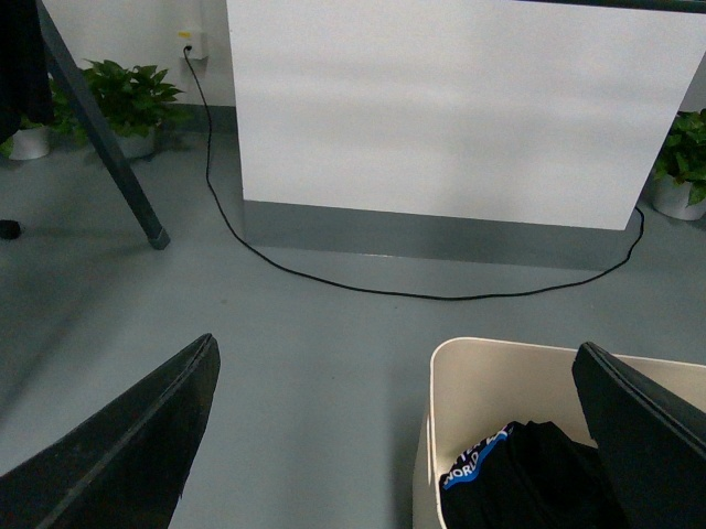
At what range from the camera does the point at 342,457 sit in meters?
0.66

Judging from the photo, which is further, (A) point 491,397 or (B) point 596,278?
(B) point 596,278

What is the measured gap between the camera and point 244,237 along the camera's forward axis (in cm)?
116.1

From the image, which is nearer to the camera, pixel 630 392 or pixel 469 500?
pixel 630 392

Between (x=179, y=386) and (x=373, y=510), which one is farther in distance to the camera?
(x=373, y=510)

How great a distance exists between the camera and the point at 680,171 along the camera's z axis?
1465 mm

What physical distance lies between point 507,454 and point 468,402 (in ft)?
0.25

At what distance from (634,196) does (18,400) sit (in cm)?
132.6

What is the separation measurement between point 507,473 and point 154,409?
53.5 cm

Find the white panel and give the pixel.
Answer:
[462,99]

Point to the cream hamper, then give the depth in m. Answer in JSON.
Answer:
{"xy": [474, 386], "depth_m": 0.562}

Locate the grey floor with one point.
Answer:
(298, 354)

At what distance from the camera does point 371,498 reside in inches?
23.95

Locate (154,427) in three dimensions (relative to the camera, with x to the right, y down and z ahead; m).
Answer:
(-0.033, 0.026, 0.073)

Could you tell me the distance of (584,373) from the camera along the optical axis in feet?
0.32

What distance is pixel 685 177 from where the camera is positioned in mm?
1452

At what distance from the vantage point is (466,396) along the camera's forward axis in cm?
57.3

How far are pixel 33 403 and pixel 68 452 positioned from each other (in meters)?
0.82

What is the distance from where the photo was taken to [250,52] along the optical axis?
85.6 centimetres

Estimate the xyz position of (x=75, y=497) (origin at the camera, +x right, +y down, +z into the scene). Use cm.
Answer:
(-3.6, 2.9, 5.7)
